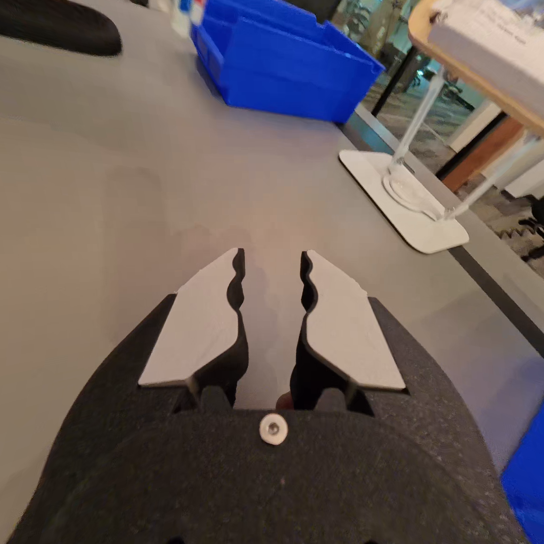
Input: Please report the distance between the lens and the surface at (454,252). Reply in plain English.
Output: The camera's distance to the surface at (454,252) comes out to 34.9 cm.
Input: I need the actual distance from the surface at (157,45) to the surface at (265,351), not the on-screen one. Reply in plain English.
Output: The distance of the surface at (157,45) from the surface at (265,351) is about 54.7 cm.
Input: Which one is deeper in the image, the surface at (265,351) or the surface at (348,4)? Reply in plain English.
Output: Comparing the surface at (348,4) with the surface at (265,351), the object at greater depth is the surface at (348,4).
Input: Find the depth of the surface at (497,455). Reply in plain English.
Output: The surface at (497,455) appears at a camera distance of 19.2 cm.
